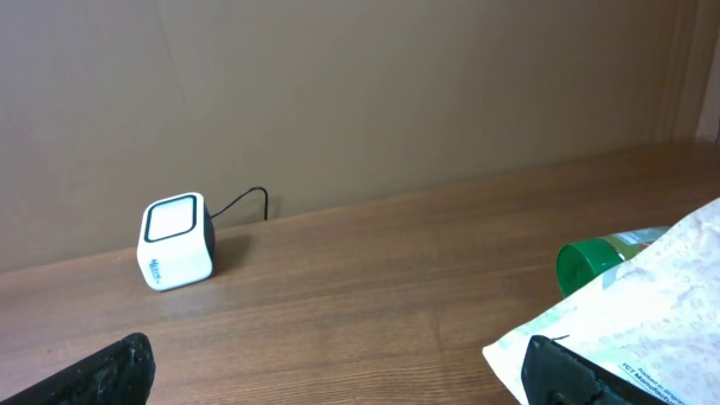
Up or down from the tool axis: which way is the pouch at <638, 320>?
down

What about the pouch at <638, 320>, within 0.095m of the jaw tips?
no

